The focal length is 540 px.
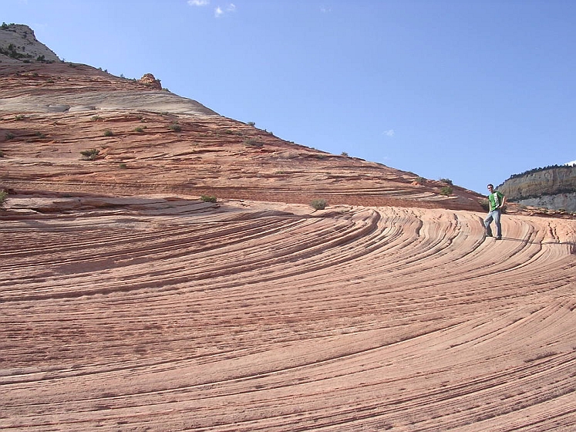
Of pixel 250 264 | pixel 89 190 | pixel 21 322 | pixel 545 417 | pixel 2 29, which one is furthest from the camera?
pixel 2 29

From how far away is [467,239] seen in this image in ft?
37.7

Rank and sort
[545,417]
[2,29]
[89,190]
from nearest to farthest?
[545,417]
[89,190]
[2,29]

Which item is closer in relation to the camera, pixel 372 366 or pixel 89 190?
pixel 372 366

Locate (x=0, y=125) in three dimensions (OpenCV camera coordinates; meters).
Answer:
(-12.61, -3.97, 23.55)

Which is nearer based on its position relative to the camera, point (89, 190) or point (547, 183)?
point (89, 190)

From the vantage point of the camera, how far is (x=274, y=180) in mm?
17797

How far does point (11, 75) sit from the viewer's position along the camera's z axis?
107ft

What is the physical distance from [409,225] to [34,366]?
8574mm

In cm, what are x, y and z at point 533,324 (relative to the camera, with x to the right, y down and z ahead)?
(340, 150, 742)

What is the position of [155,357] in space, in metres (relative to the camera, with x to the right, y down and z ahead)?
(-1.51, 1.61, 6.10)

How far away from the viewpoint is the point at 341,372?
19.5 feet

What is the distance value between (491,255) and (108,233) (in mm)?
7221

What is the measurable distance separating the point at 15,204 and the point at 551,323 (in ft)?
30.8

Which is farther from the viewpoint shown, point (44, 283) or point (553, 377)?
point (44, 283)

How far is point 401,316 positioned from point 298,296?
154 cm

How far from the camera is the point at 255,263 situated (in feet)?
30.3

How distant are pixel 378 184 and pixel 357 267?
9134 mm

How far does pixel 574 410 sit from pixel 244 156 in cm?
1603

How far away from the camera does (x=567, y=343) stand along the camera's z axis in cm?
686

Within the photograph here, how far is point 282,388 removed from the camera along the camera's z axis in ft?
18.3

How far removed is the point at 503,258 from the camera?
1033 centimetres

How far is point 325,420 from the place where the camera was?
16.5 feet
